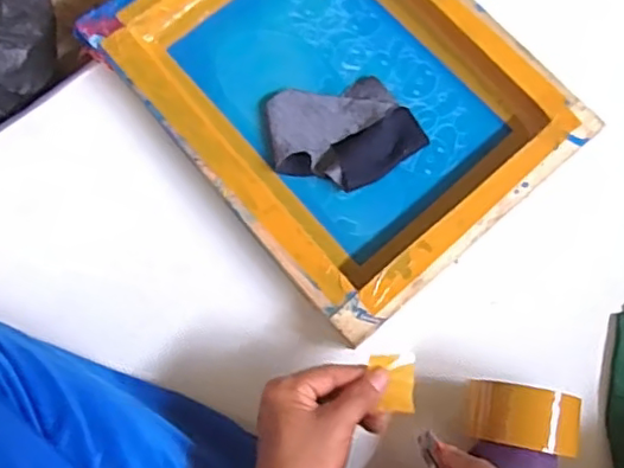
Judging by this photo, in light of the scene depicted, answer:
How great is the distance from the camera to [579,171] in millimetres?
663

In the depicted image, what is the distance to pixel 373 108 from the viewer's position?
672mm

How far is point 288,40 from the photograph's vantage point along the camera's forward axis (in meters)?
0.70

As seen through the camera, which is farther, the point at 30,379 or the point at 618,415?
the point at 618,415

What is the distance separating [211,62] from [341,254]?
24.2 cm

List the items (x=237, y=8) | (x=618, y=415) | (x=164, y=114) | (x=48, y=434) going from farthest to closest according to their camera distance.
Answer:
(x=237, y=8), (x=164, y=114), (x=618, y=415), (x=48, y=434)

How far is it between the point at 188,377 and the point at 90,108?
0.916ft

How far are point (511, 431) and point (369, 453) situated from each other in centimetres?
12.2

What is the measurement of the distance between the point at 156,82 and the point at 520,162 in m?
0.35

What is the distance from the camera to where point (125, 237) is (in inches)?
25.91

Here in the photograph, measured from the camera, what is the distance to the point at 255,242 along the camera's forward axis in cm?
62.7

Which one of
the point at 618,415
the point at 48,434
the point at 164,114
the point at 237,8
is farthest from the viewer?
the point at 237,8

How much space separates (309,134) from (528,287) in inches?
9.99

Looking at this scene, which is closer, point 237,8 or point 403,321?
point 403,321

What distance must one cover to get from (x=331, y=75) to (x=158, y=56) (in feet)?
0.57

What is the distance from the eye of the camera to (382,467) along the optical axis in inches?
24.16

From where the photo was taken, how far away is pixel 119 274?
0.65 metres

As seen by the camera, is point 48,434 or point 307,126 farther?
point 307,126

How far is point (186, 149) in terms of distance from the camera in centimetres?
64.2

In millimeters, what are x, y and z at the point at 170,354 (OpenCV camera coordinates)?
(-128, 109, 633)

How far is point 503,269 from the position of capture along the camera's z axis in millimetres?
642

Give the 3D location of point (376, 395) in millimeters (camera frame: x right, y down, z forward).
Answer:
(49, 121, 526)

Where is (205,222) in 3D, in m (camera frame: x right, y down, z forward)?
(-0.098, -0.012, 0.638)
